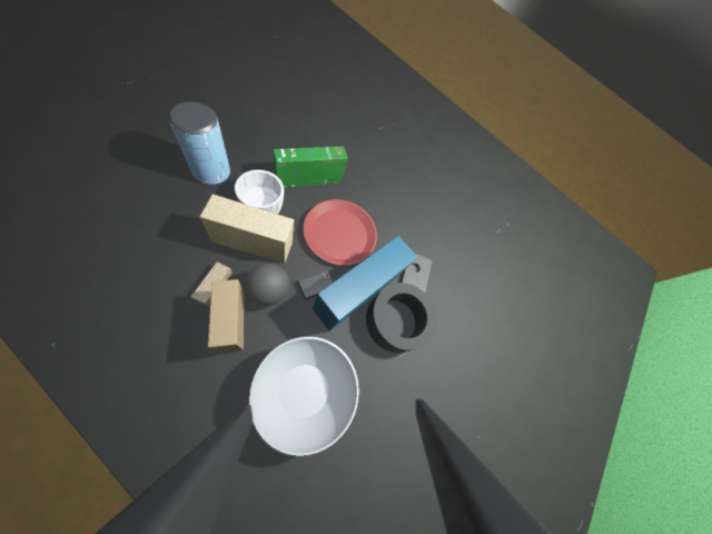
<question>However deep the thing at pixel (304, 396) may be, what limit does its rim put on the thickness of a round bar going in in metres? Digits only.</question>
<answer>0.138</answer>
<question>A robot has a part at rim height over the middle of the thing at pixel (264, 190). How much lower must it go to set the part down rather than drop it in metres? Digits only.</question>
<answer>0.039</answer>
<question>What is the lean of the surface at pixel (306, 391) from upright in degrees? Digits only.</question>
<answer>90</answer>
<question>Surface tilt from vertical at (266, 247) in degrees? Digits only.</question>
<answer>0</answer>
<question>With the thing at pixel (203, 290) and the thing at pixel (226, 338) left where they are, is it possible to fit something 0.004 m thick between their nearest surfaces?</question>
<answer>yes</answer>
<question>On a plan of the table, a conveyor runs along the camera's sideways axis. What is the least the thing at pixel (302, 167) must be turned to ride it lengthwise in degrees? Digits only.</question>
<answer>17</answer>
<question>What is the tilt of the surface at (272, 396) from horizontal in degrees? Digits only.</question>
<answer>45</answer>
